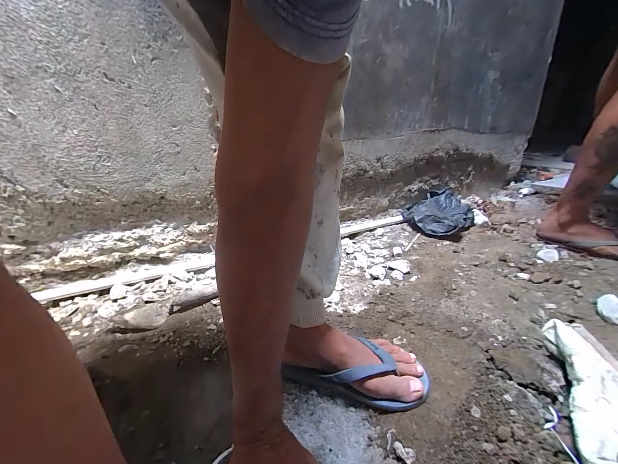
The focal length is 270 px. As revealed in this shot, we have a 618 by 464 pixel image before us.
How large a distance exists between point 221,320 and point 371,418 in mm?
353

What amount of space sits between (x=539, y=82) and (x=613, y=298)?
4.459ft

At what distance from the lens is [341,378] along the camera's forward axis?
411 mm

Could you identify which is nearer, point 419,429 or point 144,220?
point 419,429

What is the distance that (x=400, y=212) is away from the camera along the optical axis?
1103 mm

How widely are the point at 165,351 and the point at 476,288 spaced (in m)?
0.726

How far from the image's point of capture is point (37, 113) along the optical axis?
0.594 metres

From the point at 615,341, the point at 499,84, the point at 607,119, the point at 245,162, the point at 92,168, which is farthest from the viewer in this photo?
the point at 499,84

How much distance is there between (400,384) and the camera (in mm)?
388

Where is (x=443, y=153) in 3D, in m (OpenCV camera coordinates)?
(0.577, -0.336, 1.137)

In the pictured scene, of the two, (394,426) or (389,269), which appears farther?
(389,269)

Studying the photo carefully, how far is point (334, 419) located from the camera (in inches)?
16.01

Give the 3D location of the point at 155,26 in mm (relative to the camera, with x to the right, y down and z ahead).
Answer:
(-365, -486, 629)

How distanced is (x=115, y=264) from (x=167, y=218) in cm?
18.9

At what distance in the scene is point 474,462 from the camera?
30.7 cm

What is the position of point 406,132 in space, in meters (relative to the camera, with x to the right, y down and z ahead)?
(0.379, -0.385, 1.030)

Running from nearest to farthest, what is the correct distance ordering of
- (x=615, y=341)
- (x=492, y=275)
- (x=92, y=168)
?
(x=615, y=341) < (x=92, y=168) < (x=492, y=275)

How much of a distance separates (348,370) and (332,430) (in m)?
0.088

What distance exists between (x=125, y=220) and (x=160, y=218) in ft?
0.287

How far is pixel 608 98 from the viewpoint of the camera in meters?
0.922

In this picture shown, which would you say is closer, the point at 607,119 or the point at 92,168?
the point at 92,168

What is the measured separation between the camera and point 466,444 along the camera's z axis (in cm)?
32.3

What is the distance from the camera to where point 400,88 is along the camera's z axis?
37.21 inches
